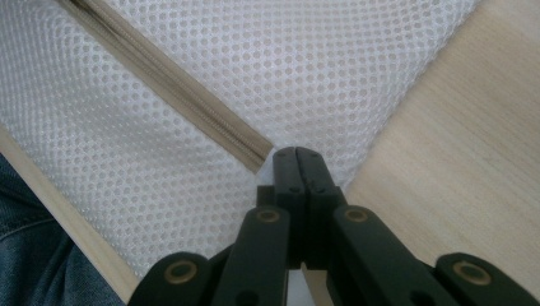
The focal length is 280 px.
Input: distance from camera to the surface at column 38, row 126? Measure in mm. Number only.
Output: 124
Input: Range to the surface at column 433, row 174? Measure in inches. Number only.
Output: 4.3
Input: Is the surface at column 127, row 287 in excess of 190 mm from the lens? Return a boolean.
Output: False
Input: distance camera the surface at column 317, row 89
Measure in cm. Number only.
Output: 11.2
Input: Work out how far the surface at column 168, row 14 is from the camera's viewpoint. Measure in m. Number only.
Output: 0.121
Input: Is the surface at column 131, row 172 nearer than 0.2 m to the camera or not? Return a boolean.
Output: True
